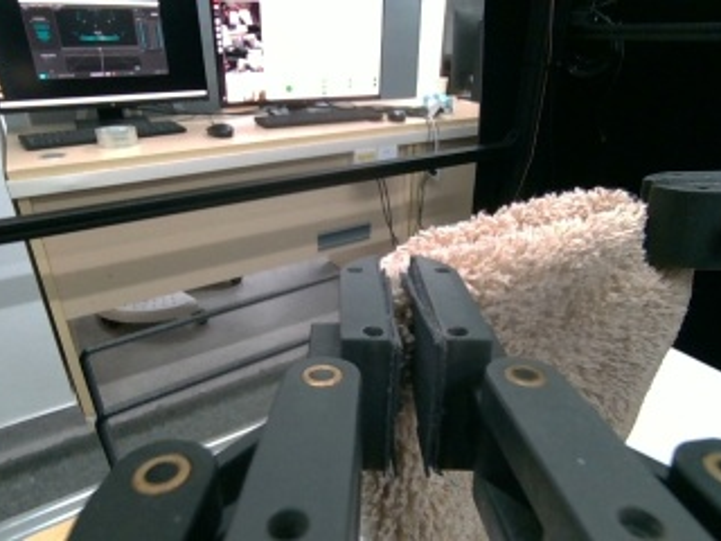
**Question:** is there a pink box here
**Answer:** no

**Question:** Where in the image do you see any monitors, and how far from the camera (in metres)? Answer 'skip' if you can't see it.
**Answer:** (206, 43), 1.53 m

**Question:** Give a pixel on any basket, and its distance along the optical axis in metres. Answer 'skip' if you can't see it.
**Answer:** skip

